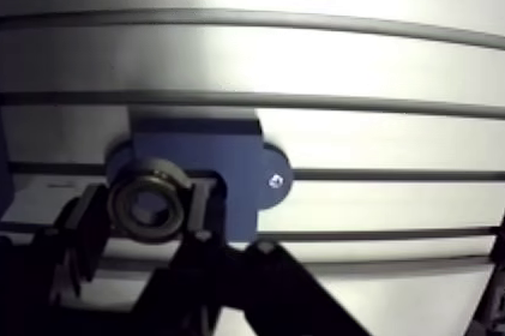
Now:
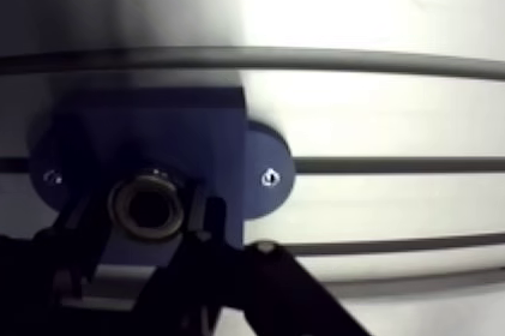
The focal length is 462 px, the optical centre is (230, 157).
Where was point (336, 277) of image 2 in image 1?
[319, 259]
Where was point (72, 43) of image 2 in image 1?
[145, 85]
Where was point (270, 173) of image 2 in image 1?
[276, 178]
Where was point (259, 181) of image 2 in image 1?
[267, 184]
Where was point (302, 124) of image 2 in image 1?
[300, 145]
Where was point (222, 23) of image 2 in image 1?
[246, 76]
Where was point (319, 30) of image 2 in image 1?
[313, 82]
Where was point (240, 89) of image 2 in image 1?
[258, 121]
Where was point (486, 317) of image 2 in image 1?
[442, 296]
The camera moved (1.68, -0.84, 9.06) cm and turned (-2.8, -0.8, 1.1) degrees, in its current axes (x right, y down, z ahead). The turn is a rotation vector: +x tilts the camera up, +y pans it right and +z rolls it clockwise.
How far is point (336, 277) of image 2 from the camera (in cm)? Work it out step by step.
Match in image 1: (319, 259)
Lens distortion: too large to triangulate
Depth by eye ≈ 24.2 cm
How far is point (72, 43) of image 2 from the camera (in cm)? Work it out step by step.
Match in image 1: (145, 85)
Lens distortion: too large to triangulate
Depth by eye ≈ 17.7 cm
